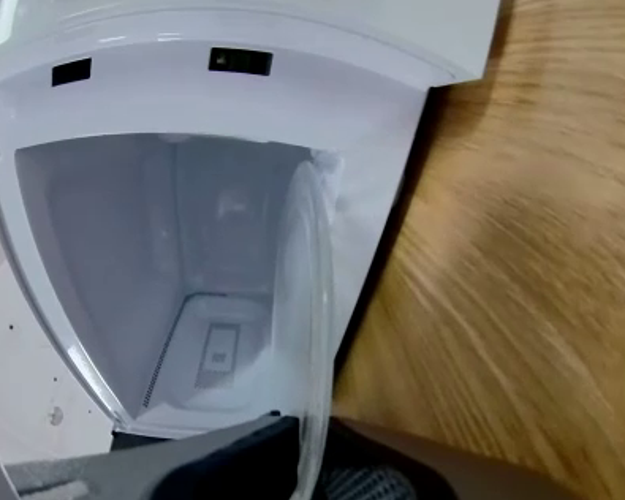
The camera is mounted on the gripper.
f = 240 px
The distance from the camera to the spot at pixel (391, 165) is 11 cm.
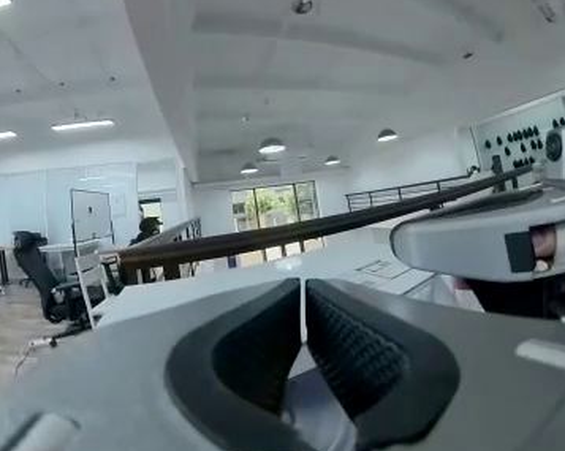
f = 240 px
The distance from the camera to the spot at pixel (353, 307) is 9 cm.
